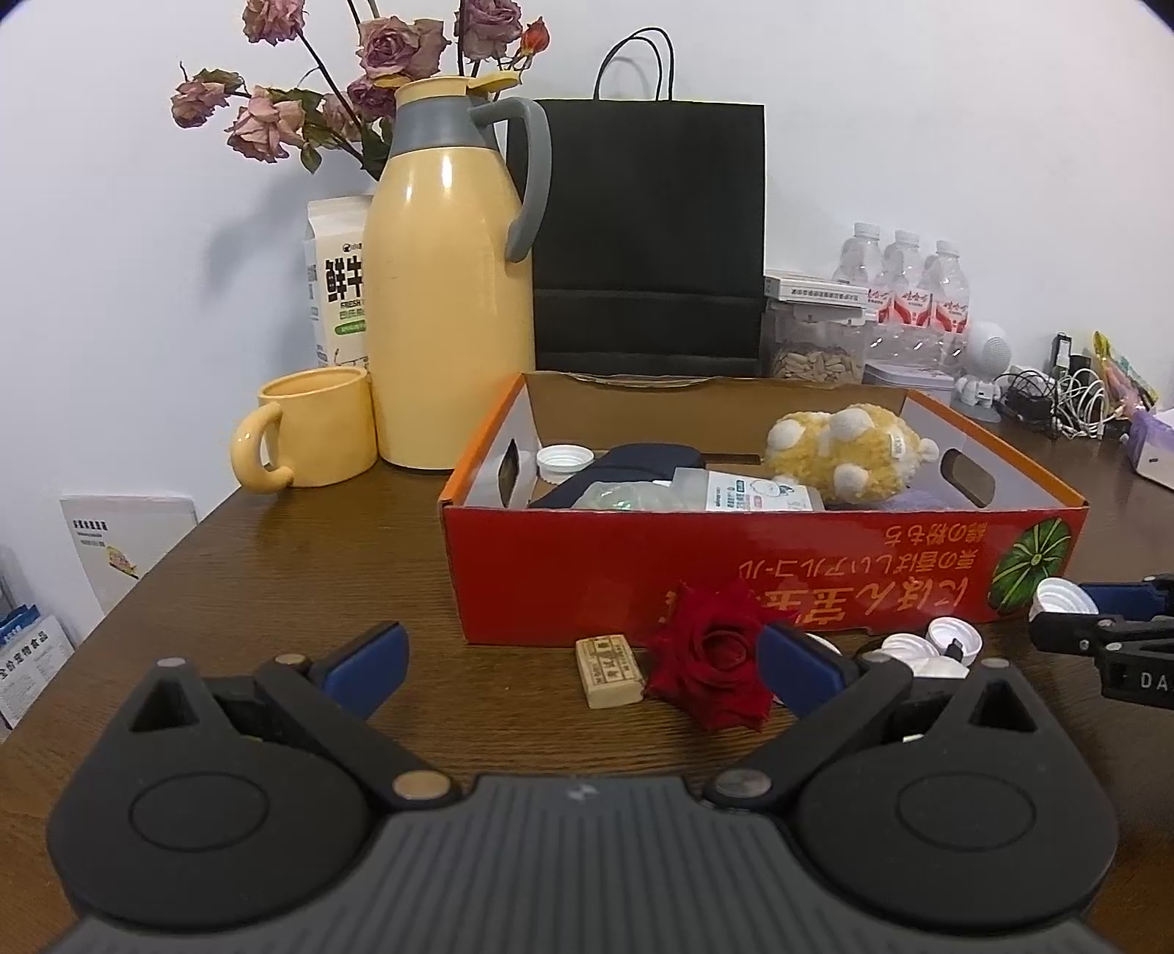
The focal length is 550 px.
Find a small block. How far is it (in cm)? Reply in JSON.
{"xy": [608, 660], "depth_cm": 21.4}
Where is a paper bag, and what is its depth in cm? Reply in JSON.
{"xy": [646, 242], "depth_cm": 49.1}
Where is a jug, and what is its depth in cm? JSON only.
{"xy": [447, 323], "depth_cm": 37.6}
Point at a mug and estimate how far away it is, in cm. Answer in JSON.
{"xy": [316, 434], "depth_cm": 38.2}
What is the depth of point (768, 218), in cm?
57.4
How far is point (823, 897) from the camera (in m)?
0.039
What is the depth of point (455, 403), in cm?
40.0
